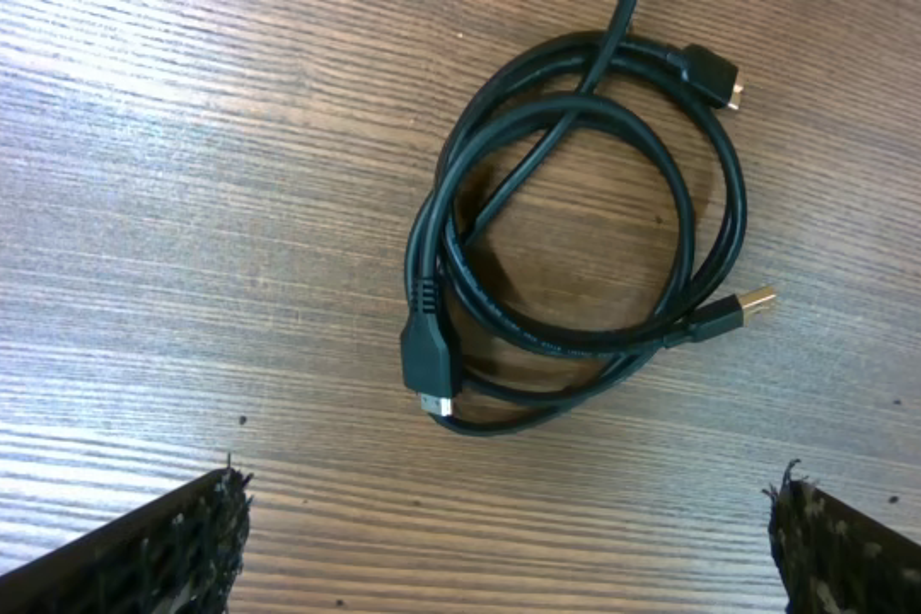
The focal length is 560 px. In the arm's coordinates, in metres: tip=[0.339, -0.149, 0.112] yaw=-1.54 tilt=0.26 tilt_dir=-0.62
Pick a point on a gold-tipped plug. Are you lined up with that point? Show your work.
Gold-tipped plug: at (749, 307)
Where the gripper would land: (463, 316)
Gap right in the image ≈ 0.096 m
Gap up in the image ≈ 0.010 m
Image right, in the arm's axes = (cos(yaw), sin(yaw)) = (cos(-1.54), sin(-1.54)) = (0.031, -1.000)
Image up, in the arm's axes = (-sin(yaw), cos(yaw)) = (1.000, 0.031)
Move = gap right · image right + gap up · image up = 0.096 · (0.031, -1.000) + 0.010 · (1.000, 0.031) = (0.013, -0.096) m
Target = tip + move = (0.339, -0.149) + (0.013, -0.096) = (0.352, -0.245) m
Length of the move = √(0.013² + (-0.096)²) = 0.097 m
Lined up (within 0.02 m)? 0.097 ≥ 0.02, so no
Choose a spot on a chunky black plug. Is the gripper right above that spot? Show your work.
Chunky black plug: at (428, 357)
Where the gripper would land: (463, 316)
Gap right in the image ≈ -0.013 m
Gap up in the image ≈ -0.007 m
Image right, in the arm's axes = (cos(yaw), sin(yaw)) = (cos(-1.54), sin(-1.54)) = (0.031, -1.000)
Image up, in the arm's axes = (-sin(yaw), cos(yaw)) = (1.000, 0.031)
Move = gap right · image right + gap up · image up = -0.013 · (0.031, -1.000) + (-0.007) · (1.000, 0.031) = (-0.007, 0.013) m
Target = tip + move = (0.339, -0.149) + (-0.007, 0.013) = (0.332, -0.136) m
Length of the move = √((-0.007)² + 0.013²) = 0.015 m
Lined up (within 0.02 m)? 0.015 < 0.02, so yes
